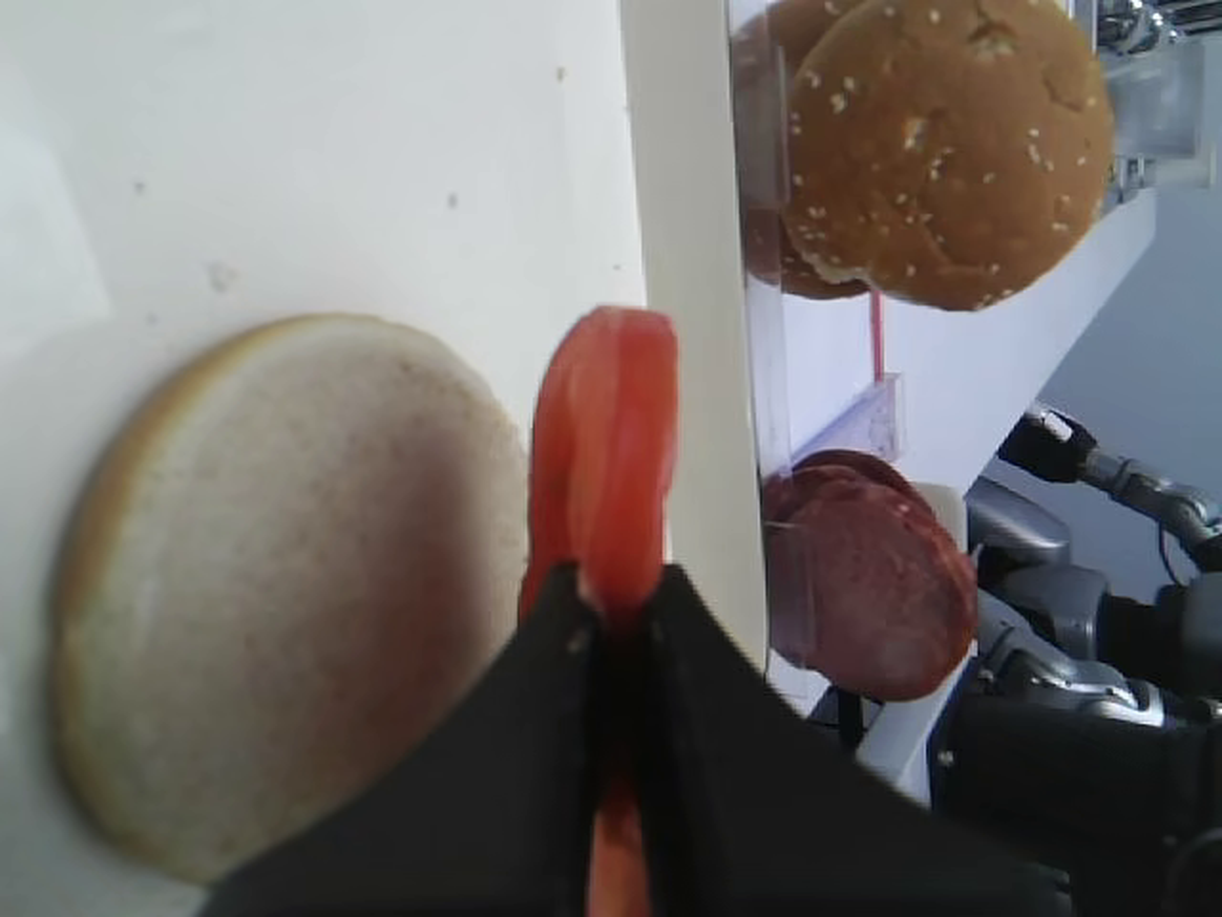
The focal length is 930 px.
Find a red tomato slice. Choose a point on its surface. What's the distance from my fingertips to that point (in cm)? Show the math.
Where the fingertips would meet: at (621, 629), depth ≈ 12.1 cm
Red tomato slice: at (608, 449), depth ≈ 10.5 cm
Ahead = object depth − fingertip depth = 10.5 − 12.1 = -1.6 cm
Right of the fingertips ≈ -0.2 cm
Down from the fingertips ≈ -2.4 cm
Total distance = √(ahead² + right² + down²) = √((-1.6)² + (-0.2)² + (-2.4)²) = 2.9 cm
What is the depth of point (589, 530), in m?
0.106
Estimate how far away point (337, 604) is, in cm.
14.4
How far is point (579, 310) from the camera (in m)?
0.217
